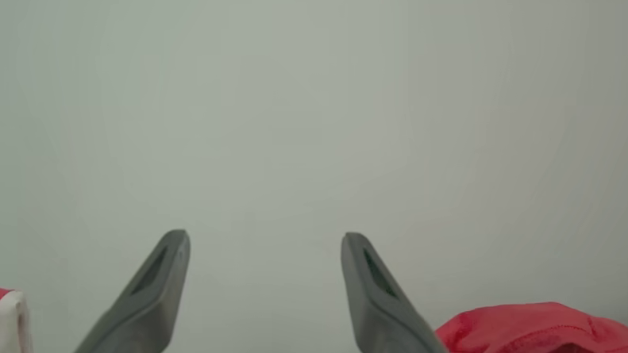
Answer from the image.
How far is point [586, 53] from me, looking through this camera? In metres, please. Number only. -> 0.568
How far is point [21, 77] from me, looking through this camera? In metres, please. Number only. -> 0.516
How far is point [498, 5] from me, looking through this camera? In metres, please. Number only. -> 0.552
